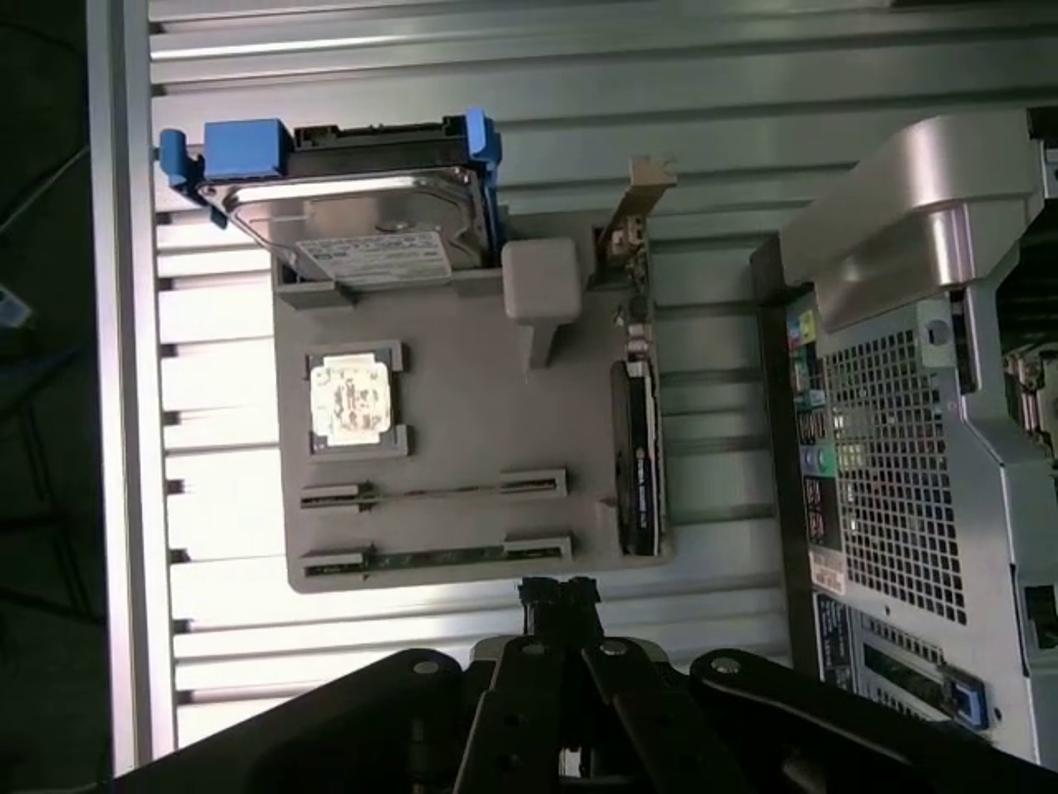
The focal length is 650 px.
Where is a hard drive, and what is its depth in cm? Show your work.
Pixel: (372, 207)
Endpoints: (214, 208), (493, 197)
Apparent size = √((493 - 214)² + (208 - 197)²) = 279 px
Actual size ≈ 10.6 cm
Distance = focal length × actual size / apparent size = 650 × 10.6 / 279 = 24.7 cm
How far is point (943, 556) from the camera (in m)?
0.240
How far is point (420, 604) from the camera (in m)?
0.368
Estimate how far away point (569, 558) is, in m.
0.341
